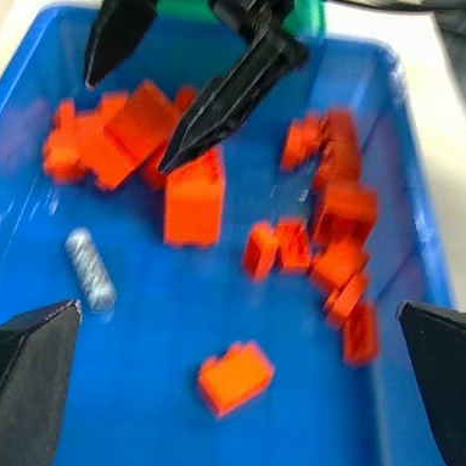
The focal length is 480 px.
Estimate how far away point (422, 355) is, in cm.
9.2
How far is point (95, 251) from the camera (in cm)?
26.5
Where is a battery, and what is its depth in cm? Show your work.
Position in the image: (89, 269)
Opposite edges: (77, 276), (103, 264)
Span in the image = √((103 − 77)² + (276 − 264)²) = 29 px
Real span ≈ 1.5 cm
Depth = focal length × real span / span in the image = 480 × 1.5 / 29 = 24.8 cm
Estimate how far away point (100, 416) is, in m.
0.216
